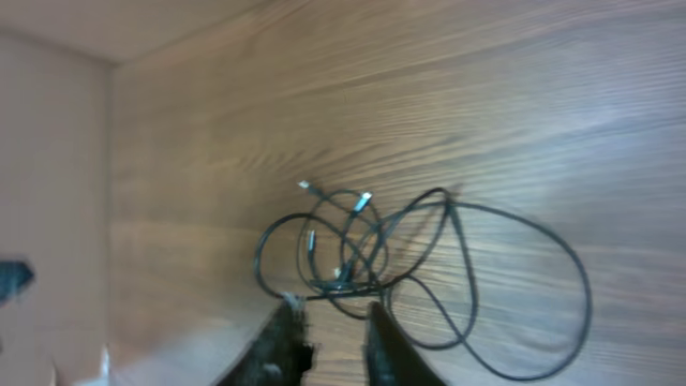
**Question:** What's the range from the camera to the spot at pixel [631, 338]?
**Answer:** It's roughly 12.4 inches from the lens.

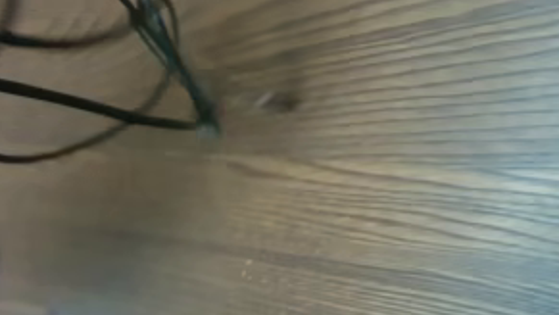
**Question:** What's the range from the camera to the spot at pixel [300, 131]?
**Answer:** It's roughly 18.3 inches from the lens.

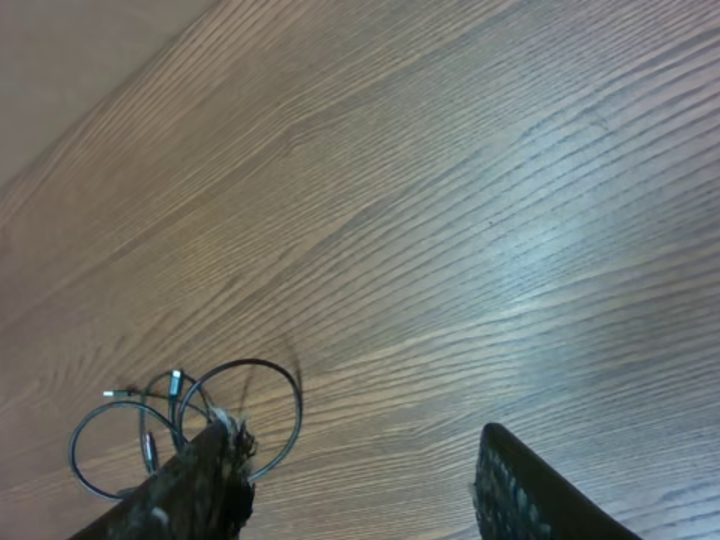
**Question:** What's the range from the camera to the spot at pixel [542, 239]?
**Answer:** It's roughly 14.4 inches from the lens.

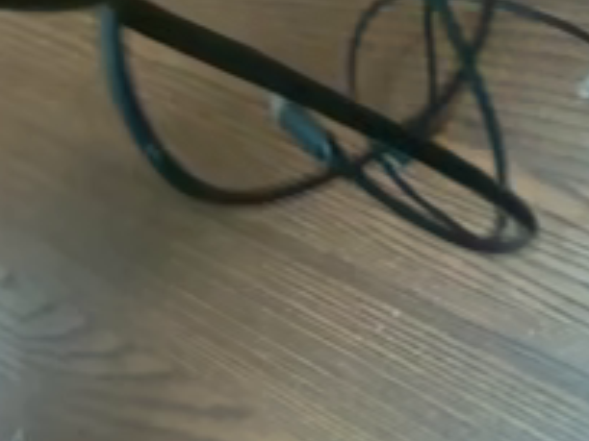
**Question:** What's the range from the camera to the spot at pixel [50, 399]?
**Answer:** It's roughly 22.0 inches from the lens.

